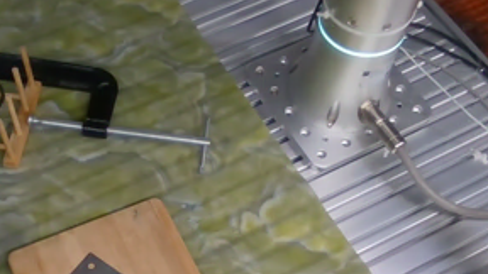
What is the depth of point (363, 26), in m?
1.032
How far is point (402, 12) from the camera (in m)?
1.018
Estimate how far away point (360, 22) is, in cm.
102.9
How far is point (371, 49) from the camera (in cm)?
107.0
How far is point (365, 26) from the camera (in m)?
1.031
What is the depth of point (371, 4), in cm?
99.7
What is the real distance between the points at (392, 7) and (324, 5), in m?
0.102
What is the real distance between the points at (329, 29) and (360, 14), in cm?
6.4
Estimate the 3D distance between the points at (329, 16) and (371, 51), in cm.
7.7
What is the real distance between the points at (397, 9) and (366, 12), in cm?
3.9
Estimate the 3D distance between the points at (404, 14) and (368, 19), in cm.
4.8
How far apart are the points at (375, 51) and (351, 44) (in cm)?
3.6
